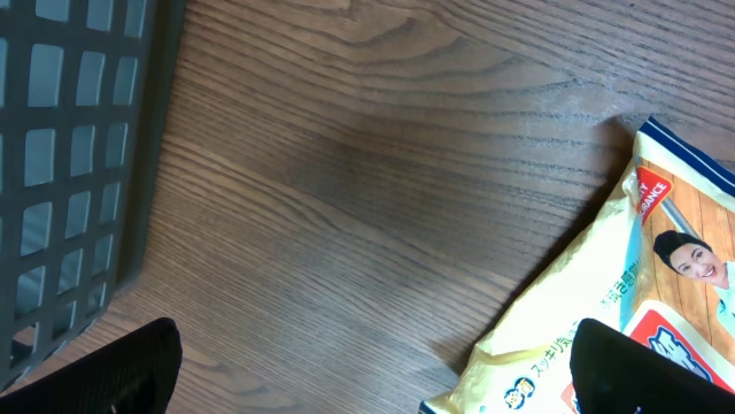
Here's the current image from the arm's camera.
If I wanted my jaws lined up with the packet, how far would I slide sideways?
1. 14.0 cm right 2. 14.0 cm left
1. 14.0 cm right
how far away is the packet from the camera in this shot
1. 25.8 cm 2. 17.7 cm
2. 17.7 cm
